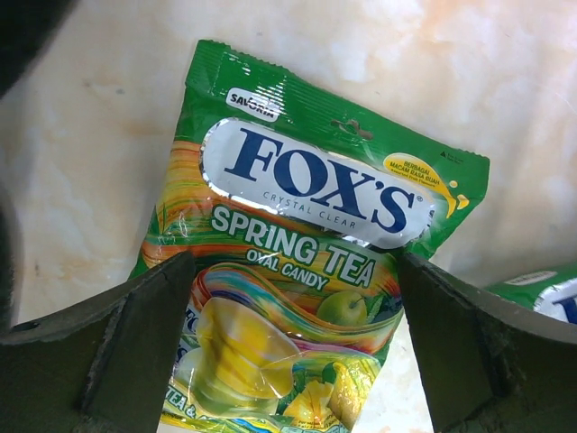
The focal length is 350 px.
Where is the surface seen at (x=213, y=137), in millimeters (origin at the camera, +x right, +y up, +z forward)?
(-32, 32, 141)

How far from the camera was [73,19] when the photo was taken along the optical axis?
15.1 centimetres

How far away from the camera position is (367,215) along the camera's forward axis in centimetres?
14.0

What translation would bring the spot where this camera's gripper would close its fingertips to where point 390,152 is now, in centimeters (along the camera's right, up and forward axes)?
(4.1, 4.7, 0.0)

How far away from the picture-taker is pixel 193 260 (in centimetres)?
14.3

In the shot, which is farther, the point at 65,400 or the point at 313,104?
the point at 313,104

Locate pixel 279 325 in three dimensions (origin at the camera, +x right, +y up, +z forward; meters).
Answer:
(-0.006, -0.043, 0.141)

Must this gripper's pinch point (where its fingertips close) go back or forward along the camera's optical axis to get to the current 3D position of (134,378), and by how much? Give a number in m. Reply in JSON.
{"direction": "back", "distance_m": 0.052}

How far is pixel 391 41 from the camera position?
0.162 meters

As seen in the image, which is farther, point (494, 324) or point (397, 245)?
point (397, 245)

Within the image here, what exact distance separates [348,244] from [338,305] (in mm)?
25

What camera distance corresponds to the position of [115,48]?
0.503 ft

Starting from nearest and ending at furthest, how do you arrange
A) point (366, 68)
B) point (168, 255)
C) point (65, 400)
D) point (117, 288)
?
1. point (65, 400)
2. point (117, 288)
3. point (168, 255)
4. point (366, 68)

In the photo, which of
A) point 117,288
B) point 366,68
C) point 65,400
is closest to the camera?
point 65,400

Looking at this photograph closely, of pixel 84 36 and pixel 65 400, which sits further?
pixel 84 36

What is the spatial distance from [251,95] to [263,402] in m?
0.127

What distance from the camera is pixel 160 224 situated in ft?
0.473

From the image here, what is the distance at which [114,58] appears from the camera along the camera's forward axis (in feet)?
0.505

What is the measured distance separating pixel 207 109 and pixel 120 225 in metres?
0.069

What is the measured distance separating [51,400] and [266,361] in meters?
0.086

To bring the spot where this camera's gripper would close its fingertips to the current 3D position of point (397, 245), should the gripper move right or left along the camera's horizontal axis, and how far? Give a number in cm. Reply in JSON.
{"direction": "right", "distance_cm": 4.1}

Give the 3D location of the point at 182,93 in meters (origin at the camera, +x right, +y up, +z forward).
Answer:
(-0.050, 0.056, 0.158)

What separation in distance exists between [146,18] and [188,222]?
93mm

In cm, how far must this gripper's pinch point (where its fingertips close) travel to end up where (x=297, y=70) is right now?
8.7

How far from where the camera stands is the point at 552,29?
0.166 metres

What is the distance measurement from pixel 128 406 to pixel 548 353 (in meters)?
0.099

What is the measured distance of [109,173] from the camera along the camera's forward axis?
160 mm
